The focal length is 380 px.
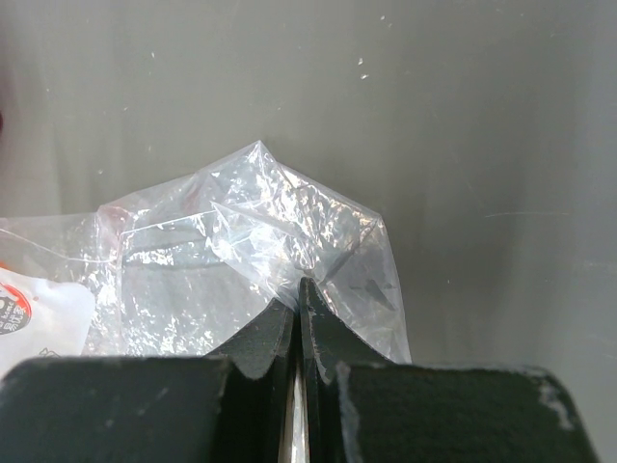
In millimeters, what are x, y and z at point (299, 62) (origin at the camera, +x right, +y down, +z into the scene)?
(-4, -66, 145)

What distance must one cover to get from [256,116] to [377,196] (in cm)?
6.3

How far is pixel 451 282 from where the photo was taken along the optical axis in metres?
0.133

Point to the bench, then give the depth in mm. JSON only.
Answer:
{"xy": [463, 116], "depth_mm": 120}

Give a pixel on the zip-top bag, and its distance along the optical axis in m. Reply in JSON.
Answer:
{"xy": [251, 241], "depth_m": 0.170}

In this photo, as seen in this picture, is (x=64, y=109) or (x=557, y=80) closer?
(x=557, y=80)

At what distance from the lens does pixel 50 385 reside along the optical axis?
0.032 m

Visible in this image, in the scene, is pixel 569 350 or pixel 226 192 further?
pixel 226 192

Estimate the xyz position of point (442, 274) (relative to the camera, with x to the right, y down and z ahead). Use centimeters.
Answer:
(4.7, 1.4, 13.4)

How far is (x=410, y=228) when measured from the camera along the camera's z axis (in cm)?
13.6

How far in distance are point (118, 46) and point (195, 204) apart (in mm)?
93

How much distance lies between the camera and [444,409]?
0.102 ft

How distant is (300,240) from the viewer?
0.513 feet

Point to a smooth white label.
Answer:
(34, 313)

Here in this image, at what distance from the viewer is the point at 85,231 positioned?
24.0 cm

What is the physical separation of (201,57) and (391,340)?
0.147 metres

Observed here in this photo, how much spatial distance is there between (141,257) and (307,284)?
12.3cm

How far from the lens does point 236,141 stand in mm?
168

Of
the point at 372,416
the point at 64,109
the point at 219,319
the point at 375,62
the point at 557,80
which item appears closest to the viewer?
the point at 372,416

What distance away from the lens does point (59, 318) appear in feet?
0.792
